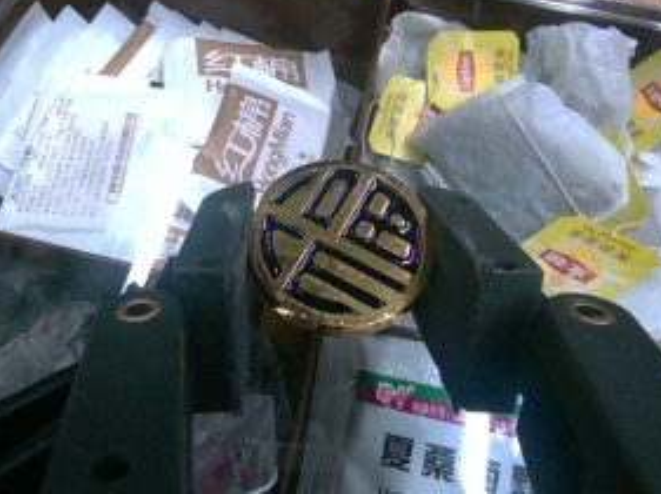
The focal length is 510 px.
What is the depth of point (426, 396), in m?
0.115
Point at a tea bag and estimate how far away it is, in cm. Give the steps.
Pixel: (509, 147)
Endpoints: (464, 104), (597, 220)
Apparent size = sqrt((597 - 464)^2 + (220 - 104)^2) = 176 px
Physical size: about 5.1 cm
Depth = focal length * physical size / apparent size = 510 * 5.1 / 176 = 14.8 cm
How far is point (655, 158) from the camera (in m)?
0.159
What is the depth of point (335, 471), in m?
0.117
